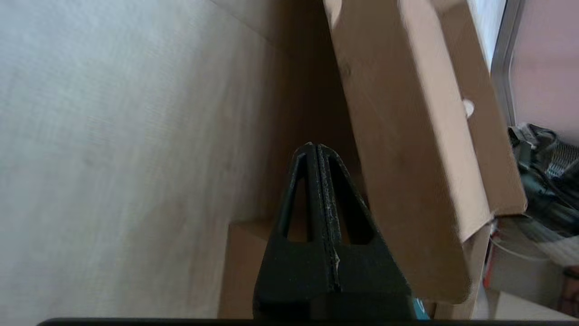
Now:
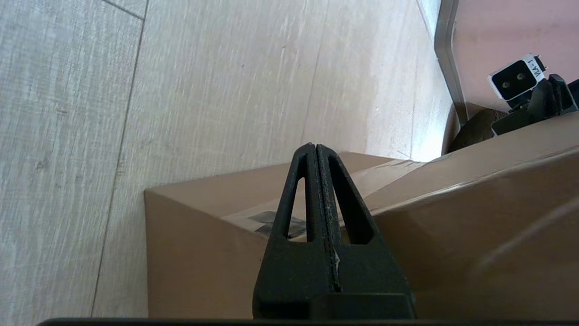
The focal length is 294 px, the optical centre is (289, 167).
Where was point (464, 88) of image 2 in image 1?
[517, 116]
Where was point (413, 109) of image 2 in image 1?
hidden
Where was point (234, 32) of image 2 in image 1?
hidden
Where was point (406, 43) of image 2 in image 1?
hidden
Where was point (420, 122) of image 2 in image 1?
hidden
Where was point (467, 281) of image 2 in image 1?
out of view
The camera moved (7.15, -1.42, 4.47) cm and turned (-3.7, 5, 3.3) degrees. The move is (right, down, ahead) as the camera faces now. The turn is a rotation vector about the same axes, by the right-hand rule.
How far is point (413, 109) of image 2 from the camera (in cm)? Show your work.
Match in image 1: hidden, so can't triangulate
Depth ≈ 65.8 cm
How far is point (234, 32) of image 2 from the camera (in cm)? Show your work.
Match in image 1: hidden, so can't triangulate
Depth ≈ 23.6 cm
